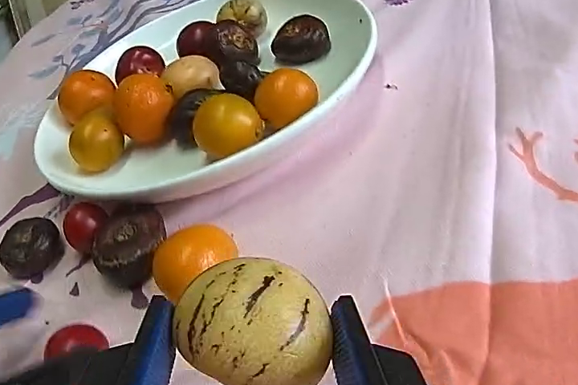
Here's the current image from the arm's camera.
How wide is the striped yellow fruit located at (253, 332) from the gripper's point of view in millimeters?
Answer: 39
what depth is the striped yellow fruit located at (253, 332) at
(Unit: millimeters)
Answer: 106
